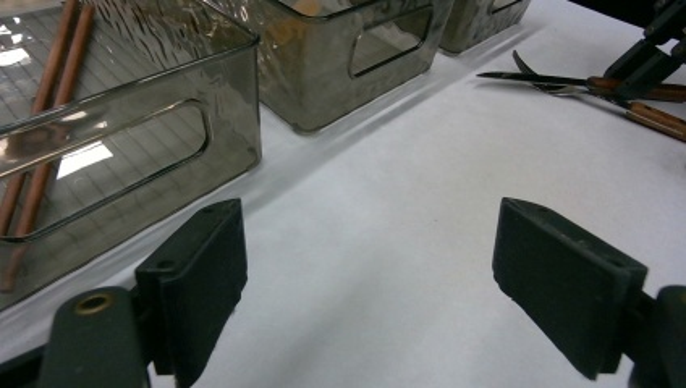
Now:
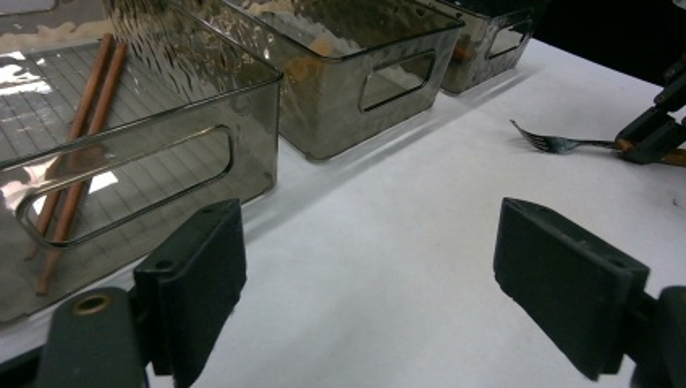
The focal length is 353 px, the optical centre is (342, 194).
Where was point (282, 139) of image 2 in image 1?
[266, 110]
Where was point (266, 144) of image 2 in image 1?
[247, 117]
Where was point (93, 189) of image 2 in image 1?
[61, 173]
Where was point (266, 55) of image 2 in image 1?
[244, 17]
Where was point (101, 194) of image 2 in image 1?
[70, 178]
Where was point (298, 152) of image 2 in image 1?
[285, 124]
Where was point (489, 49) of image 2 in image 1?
[492, 2]
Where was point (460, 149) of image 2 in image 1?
[459, 115]
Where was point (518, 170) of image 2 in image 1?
[521, 137]
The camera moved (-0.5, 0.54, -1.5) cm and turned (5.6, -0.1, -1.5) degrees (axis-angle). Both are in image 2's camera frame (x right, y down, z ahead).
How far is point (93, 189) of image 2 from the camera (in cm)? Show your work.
Match in image 1: (61, 173)
Lens distortion: small
Without the rotation = (61, 173) rotated by (-5.6, 0.1, 1.5) degrees = (63, 200)
Parallax in x = 63 - 93 = -30 px
Pixels from centre = 63 - 342 = -279 px
Depth = (focal length · move right - pixels from centre · move ahead) / parallax = (353 · (-0.5) - (-279) · (-1.5)) / (-30) = (-176.5 - 418.5) / (-30) = -595 / (-30) = 19.8 cm
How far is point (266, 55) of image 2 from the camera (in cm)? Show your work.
Match in image 1: (244, 17)
Lens distortion: small
Without the rotation = (244, 17) rotated by (-5.6, 0.1, 1.5) degrees = (253, 56)
Parallax in x = 253 - 266 = -13 px
Pixels from centre = 253 - 342 = -89 px
Depth = (focal length · move right - pixels from centre · move ahead) / parallax = (353 · (-0.5) - (-89) · (-1.5)) / (-13) = (-176.5 - 133.5) / (-13) = -310 / (-13) = 23.8 cm
